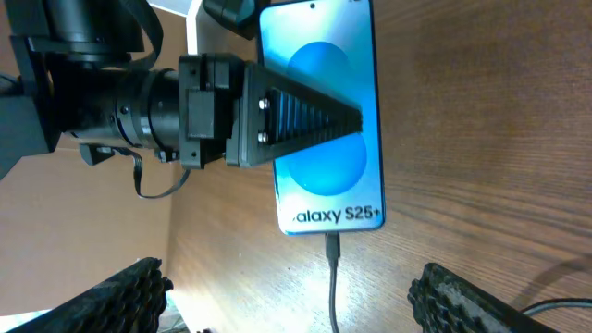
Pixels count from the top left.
the phone @ [317, 32] fingertip range - 13 cm
